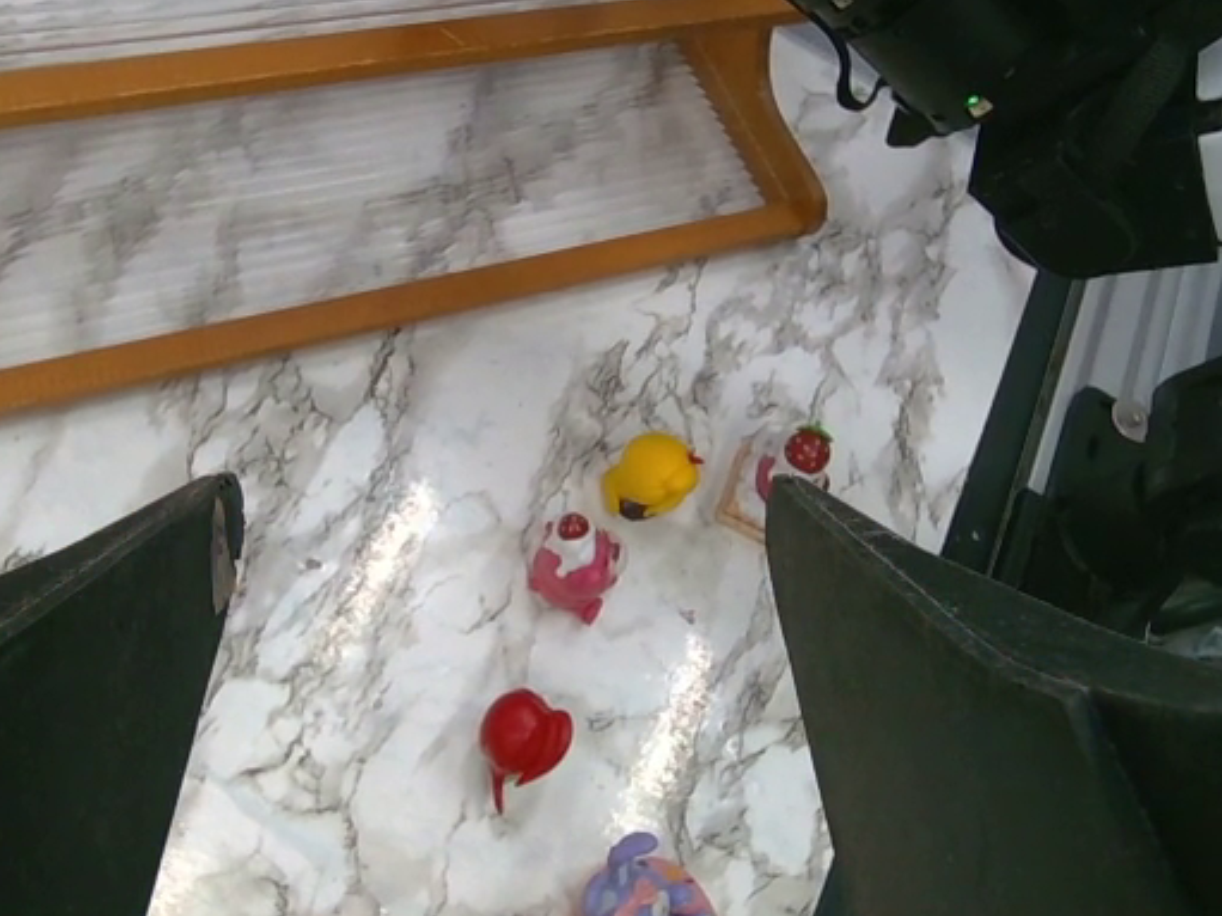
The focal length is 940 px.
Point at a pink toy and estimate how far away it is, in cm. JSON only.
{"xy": [577, 560], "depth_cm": 40.4}
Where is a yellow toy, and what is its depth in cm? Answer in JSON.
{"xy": [654, 477], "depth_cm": 43.8}
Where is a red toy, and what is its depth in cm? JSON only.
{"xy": [524, 737], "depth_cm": 37.6}
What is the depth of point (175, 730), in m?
0.124
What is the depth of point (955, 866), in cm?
8.2
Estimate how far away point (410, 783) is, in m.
0.403
